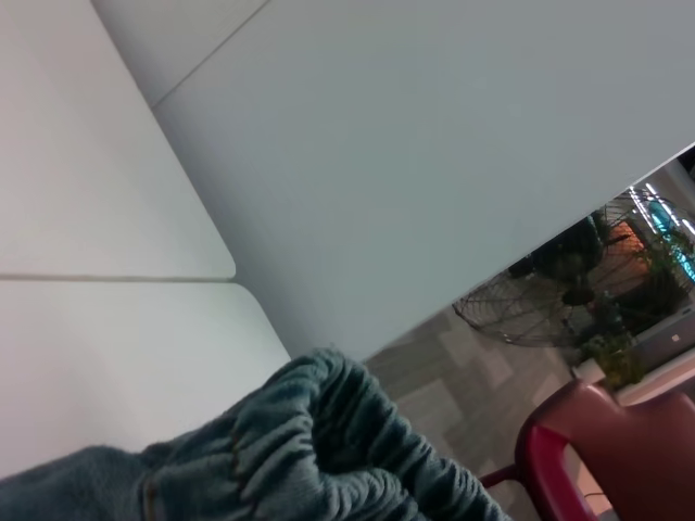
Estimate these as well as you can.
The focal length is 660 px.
distance camera the spot at pixel x=541, y=139 about 60.8 cm
Which is nearest the camera out of the spot at pixel x=243, y=40 and the spot at pixel x=622, y=332? the spot at pixel x=243, y=40
Estimate the distance between the camera and the spot at pixel x=428, y=218. about 64.9 cm
which of the spot at pixel x=36, y=52 and the spot at pixel x=611, y=502 does the camera see from farther away the spot at pixel x=611, y=502
From the camera, how far is the spot at pixel x=530, y=197? about 61.1 cm
